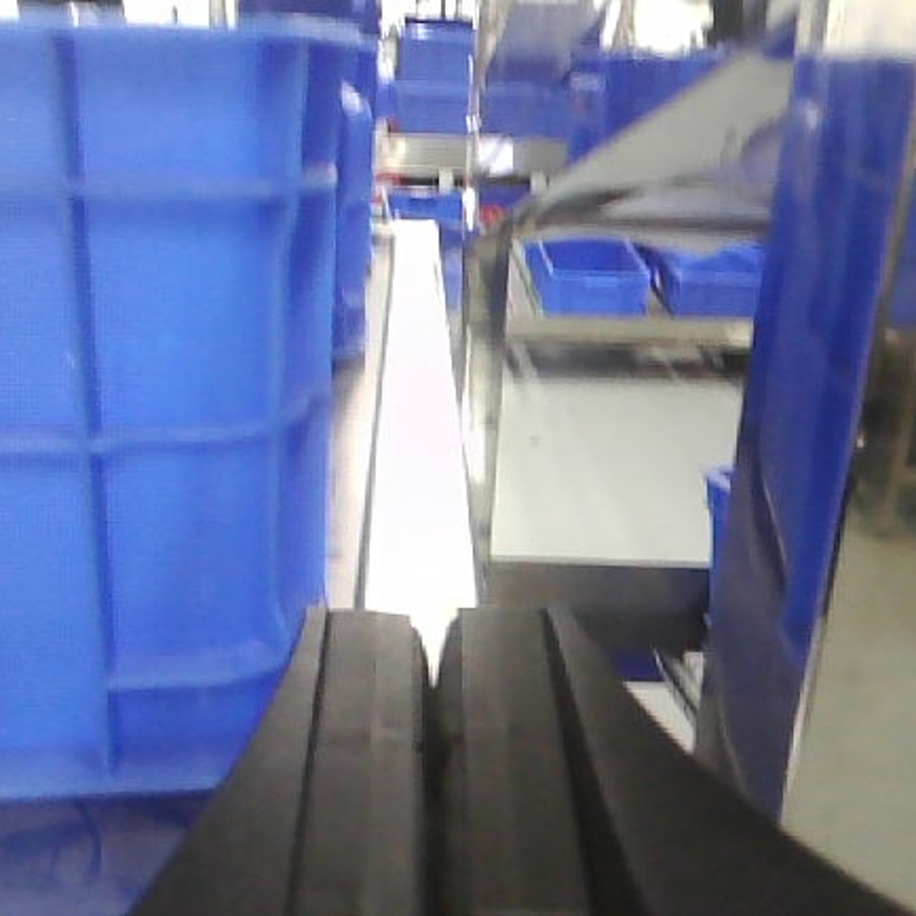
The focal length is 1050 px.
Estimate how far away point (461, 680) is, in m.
0.097
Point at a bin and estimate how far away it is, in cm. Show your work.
Pixel: (51, 399)
Opposite edges: (62, 20), (62, 796)
Size in pixels = 796 − 20 = 776 px
True size ≈ 15.4 cm
Depth = focal length × true size ÷ size in pixels = 1050 × 15.4 ÷ 776 = 20.8 cm
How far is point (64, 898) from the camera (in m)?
0.250
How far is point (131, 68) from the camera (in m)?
0.187
